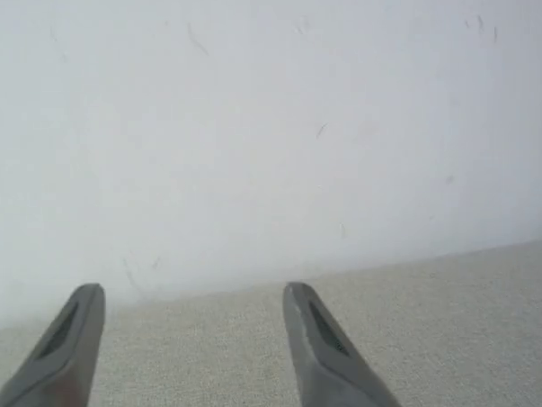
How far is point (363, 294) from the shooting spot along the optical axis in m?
0.379

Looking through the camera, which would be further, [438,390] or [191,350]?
[191,350]

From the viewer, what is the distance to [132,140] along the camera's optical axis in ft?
1.461

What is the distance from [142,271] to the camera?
1.673 ft

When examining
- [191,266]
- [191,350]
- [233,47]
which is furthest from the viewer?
[191,266]

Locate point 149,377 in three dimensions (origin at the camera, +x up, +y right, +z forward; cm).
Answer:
(-13.2, -9.2, 31.9)

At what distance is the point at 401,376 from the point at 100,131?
1.138ft

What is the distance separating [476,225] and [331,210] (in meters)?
0.193

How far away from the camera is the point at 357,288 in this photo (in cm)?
39.0

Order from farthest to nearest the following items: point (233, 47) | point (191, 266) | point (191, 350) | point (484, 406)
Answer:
point (191, 266) > point (233, 47) > point (191, 350) > point (484, 406)

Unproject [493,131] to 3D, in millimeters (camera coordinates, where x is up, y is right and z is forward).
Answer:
(80, 245, 530)

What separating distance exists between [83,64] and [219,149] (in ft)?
0.514

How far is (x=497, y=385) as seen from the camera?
28.5 centimetres

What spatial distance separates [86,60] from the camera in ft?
1.318

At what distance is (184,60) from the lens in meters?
0.423

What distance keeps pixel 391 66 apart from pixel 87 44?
0.976ft

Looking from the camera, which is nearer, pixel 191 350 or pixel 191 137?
pixel 191 350

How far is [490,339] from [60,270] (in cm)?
43.1

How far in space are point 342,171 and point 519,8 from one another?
0.231 meters

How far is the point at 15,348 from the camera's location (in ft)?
1.223

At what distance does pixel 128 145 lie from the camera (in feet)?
1.463

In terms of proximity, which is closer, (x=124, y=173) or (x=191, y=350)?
(x=191, y=350)

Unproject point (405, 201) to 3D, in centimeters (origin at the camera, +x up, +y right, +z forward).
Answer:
(0.2, 15.6, 54.5)
